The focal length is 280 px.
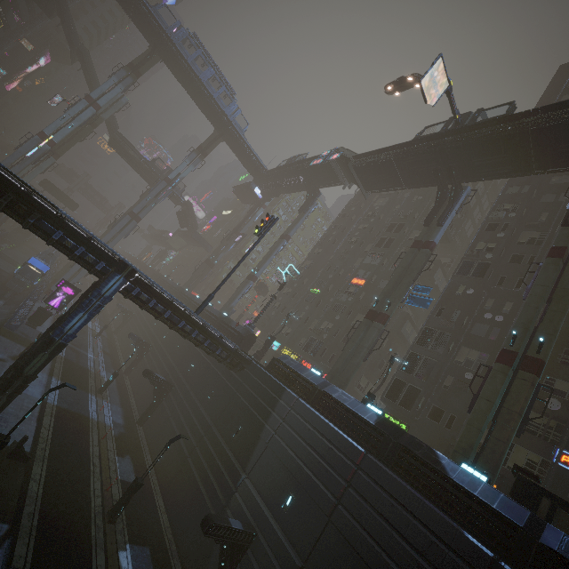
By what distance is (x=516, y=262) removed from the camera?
94.8 ft

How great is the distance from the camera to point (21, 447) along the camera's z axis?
52.1 feet

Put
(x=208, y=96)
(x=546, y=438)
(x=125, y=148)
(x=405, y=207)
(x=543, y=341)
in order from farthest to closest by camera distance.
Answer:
(x=125, y=148)
(x=208, y=96)
(x=405, y=207)
(x=546, y=438)
(x=543, y=341)

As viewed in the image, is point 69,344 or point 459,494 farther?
point 69,344

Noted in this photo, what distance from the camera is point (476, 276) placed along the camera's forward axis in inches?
1134

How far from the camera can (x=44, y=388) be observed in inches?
925

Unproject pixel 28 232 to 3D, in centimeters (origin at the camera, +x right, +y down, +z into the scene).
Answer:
(-5604, -1136, 6216)

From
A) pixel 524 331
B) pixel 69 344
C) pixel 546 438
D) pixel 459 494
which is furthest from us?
pixel 69 344

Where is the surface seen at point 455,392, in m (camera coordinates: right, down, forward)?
(14.77, 9.32, 24.55)

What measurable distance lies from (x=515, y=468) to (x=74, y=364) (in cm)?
3842

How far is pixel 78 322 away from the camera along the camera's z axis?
57.9ft

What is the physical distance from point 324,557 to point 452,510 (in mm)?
6352

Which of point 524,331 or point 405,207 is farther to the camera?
point 405,207

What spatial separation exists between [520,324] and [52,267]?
8266 centimetres

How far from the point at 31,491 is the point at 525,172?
40.8 meters

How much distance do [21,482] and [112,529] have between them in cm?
548

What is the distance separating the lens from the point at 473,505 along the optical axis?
1192 cm

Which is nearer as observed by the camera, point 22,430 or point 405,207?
point 22,430

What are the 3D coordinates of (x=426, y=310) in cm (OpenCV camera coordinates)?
(2070, 383, 4153)

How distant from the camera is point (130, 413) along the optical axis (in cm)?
2980

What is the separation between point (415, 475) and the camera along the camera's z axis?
539 inches

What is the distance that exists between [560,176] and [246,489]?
44.3m

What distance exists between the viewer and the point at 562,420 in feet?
65.4
